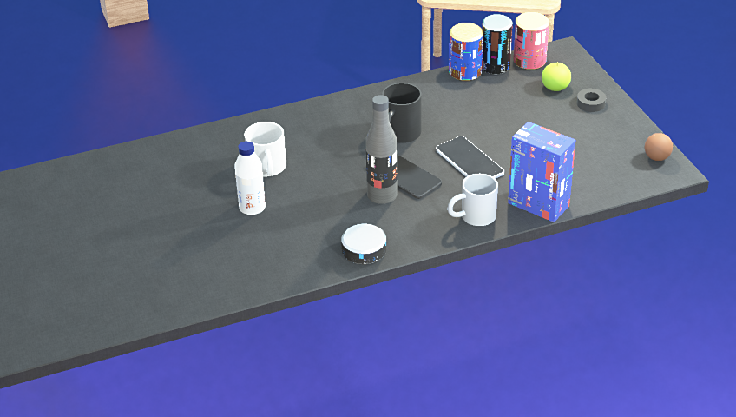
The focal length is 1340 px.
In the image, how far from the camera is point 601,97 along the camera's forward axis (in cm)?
288.7

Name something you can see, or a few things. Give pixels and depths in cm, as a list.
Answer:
- box (541, 171): 254.8 cm
- mug (404, 110): 275.6 cm

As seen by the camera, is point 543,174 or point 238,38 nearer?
point 543,174

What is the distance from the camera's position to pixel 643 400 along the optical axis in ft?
11.31

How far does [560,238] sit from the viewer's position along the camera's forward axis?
3942 mm

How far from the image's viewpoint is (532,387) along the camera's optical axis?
3.49 metres

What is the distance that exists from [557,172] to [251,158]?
0.58 metres

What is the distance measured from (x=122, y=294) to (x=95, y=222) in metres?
0.22

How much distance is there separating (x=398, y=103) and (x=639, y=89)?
74.35 inches

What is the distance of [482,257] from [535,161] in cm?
136.3

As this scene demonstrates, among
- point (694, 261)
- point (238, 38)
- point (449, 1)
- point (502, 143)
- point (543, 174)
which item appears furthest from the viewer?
point (238, 38)

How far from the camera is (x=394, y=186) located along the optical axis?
2.65 m

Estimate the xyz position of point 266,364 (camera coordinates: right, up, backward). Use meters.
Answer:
(-0.270, -0.416, -3.575)

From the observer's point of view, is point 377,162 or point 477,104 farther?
point 477,104

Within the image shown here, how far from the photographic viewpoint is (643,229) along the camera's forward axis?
3.96 meters

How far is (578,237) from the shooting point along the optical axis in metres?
3.94

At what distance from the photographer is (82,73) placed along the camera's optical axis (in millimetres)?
4660

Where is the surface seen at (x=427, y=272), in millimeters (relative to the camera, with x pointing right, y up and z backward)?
(171, -183, -3841)
